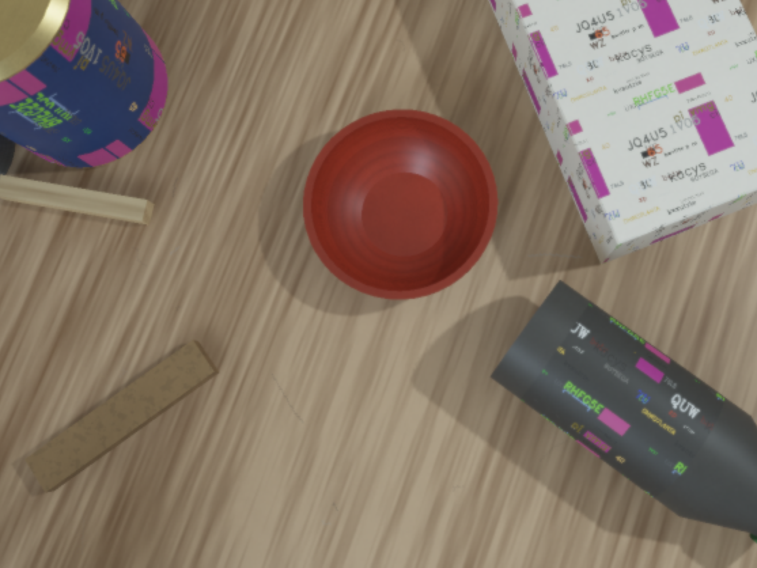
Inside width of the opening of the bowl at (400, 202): 7.5 centimetres
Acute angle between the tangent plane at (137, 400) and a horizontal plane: 0°
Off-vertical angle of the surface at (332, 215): 44°
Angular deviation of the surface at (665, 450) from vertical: 69°
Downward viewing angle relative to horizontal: 80°
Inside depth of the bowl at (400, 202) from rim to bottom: 2.3 centimetres
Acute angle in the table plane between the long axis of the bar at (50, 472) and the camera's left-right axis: 35°
